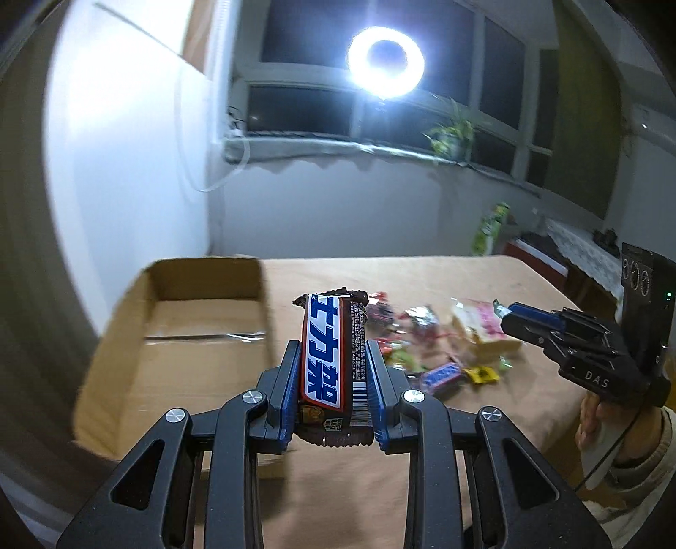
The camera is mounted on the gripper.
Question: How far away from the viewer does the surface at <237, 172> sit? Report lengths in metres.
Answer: 0.712 meters

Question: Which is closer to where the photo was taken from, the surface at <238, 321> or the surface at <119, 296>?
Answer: the surface at <119, 296>

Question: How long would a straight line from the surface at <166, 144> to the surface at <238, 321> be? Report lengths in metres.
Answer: 0.334 meters

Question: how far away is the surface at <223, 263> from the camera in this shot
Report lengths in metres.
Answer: 0.319 meters

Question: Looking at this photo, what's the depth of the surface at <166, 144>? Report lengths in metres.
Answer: 0.336 meters

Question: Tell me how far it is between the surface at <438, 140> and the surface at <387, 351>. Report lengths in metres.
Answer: 0.817 meters

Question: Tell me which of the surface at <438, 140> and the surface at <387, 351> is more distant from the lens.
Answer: the surface at <438, 140>

